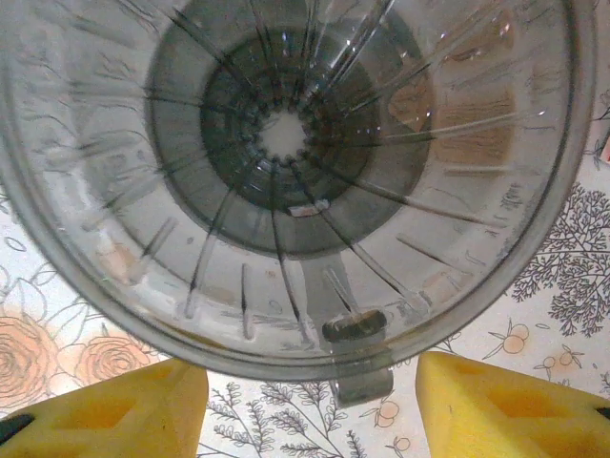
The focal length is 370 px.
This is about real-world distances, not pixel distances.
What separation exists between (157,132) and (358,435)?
0.157 meters

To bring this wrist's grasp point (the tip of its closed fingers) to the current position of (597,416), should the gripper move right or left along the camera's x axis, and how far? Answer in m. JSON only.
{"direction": "right", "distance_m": 0.046}

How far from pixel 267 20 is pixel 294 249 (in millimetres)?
86

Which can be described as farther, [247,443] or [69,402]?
[247,443]

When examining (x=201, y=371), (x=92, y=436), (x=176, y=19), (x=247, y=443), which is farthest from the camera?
(x=247, y=443)

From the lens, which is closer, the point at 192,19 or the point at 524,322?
the point at 192,19

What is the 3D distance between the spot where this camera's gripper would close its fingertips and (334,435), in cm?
9.6

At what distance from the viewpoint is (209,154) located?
0.141 m

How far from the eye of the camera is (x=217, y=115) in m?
0.140

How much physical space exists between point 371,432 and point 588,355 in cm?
11.3

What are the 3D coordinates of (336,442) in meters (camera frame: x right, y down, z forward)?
(0.013, 0.098, 0.169)

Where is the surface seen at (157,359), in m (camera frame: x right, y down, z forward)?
(-0.061, 0.053, 0.151)

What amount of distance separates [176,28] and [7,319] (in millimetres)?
126

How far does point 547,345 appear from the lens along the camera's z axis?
6.93 inches

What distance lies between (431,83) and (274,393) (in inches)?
5.67

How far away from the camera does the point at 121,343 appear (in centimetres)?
14.8

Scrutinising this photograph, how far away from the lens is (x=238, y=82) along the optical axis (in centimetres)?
13.8

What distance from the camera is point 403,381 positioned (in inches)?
6.63

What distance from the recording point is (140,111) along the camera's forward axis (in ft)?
0.442

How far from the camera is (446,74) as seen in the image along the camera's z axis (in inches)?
5.66

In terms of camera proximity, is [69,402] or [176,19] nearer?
[69,402]

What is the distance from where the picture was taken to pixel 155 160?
13.7 cm

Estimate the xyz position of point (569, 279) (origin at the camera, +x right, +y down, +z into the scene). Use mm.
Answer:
(122, 23, 171)

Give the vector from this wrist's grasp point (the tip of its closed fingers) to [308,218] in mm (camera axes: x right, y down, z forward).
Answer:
(-1, -39, 55)

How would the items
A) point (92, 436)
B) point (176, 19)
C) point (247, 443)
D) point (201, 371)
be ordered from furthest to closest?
point (247, 443) → point (176, 19) → point (201, 371) → point (92, 436)

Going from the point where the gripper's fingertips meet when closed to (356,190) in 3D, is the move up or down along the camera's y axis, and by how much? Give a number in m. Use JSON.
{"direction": "up", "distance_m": 0.051}
